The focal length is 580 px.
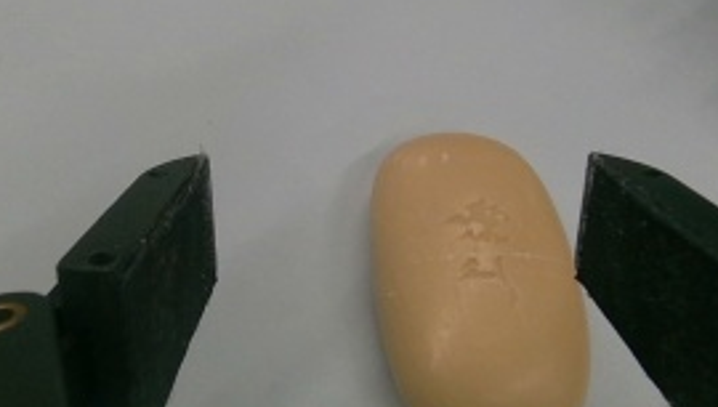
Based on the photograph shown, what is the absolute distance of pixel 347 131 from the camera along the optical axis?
20.1cm

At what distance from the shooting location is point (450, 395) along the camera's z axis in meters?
0.143

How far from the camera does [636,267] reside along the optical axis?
0.086 m

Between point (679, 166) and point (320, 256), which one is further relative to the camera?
point (679, 166)

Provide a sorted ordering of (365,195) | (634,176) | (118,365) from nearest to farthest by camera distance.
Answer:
(118,365), (634,176), (365,195)

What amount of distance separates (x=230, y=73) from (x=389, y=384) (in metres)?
0.121

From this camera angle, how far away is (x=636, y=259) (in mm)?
86

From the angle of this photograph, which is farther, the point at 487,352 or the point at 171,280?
the point at 487,352

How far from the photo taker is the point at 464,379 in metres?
0.143

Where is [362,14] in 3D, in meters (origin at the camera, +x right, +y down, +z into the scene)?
(0.002, -0.077, 0.231)

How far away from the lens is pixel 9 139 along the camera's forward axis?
18.3 cm

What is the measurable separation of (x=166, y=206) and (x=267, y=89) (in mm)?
133

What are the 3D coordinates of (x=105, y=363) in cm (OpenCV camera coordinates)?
(-3.0, 1.9, 6.9)

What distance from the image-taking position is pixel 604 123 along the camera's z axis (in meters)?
0.218

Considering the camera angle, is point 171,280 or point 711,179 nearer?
point 171,280

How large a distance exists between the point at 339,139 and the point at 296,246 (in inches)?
1.69

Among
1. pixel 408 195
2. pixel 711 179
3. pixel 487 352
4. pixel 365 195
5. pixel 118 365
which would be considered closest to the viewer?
pixel 118 365

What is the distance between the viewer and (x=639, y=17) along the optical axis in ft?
0.823

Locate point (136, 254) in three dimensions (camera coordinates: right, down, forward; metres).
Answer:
(-0.027, 0.006, 0.070)

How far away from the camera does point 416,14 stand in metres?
0.234

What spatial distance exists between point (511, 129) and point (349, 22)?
7.6cm

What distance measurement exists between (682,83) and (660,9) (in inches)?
1.77
